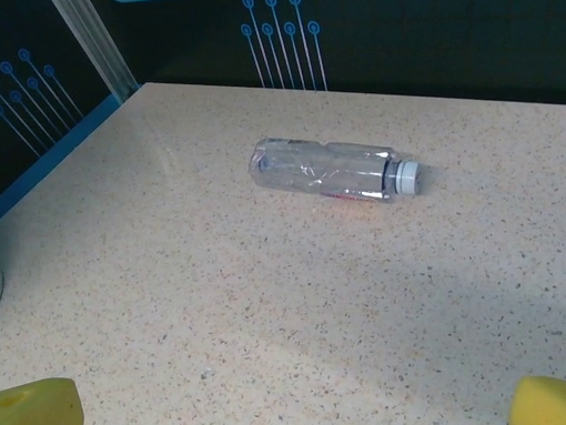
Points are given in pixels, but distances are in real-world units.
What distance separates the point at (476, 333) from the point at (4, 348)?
about 18.5 in
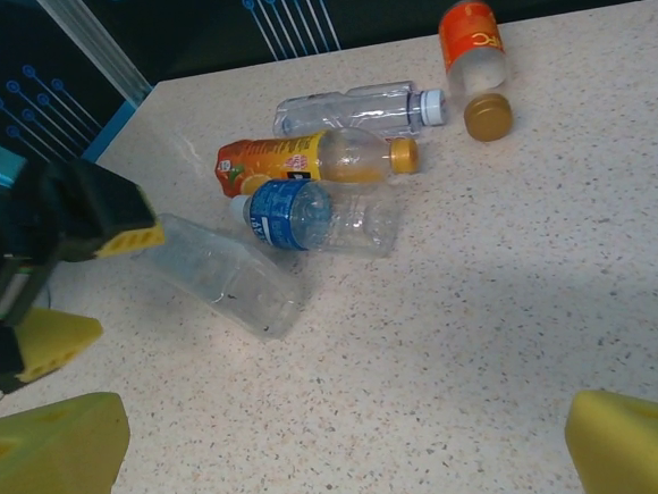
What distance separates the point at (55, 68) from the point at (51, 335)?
about 24.0 in
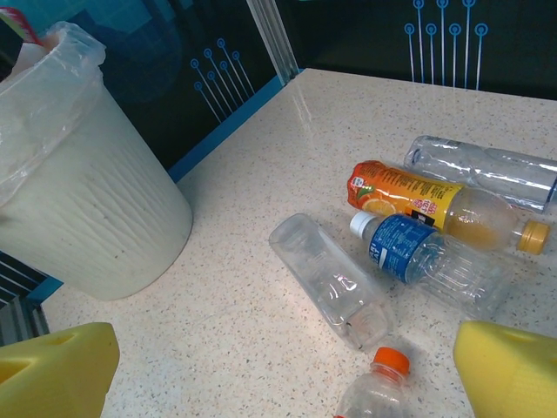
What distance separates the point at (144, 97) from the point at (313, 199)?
about 15.3 in
